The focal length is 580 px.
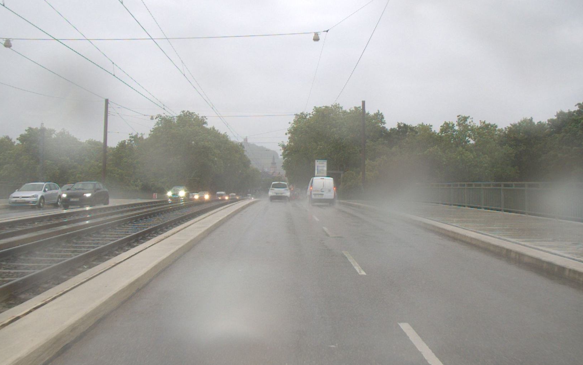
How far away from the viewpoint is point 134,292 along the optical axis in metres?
7.45

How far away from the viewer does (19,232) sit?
46.4ft

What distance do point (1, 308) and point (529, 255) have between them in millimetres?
8929

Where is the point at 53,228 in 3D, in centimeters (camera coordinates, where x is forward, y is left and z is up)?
(1608, 658, -122)

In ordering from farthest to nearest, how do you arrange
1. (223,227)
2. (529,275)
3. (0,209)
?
(0,209) → (223,227) → (529,275)

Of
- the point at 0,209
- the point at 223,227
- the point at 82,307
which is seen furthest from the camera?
the point at 0,209

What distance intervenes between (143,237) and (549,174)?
56792mm

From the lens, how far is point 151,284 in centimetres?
816

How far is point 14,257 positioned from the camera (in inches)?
405

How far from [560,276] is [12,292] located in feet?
27.2

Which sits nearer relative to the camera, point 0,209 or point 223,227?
point 223,227

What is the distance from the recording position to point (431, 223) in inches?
717

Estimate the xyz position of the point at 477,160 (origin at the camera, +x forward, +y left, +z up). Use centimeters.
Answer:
(7588, -2446, 272)

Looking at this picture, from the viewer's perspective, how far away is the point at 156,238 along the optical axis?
1255 centimetres

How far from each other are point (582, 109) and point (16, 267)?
75951 mm

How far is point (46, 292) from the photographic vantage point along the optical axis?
7539 millimetres

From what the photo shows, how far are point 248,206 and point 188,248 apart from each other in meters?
20.9

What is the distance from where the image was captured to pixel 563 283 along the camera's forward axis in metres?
8.75

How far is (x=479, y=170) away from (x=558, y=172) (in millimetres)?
14291

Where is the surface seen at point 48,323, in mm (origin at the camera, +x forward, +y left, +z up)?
(5302, 2203, -1215)

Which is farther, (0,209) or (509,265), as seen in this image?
(0,209)

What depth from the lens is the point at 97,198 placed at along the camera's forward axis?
33146mm

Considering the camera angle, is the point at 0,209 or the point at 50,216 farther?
the point at 0,209
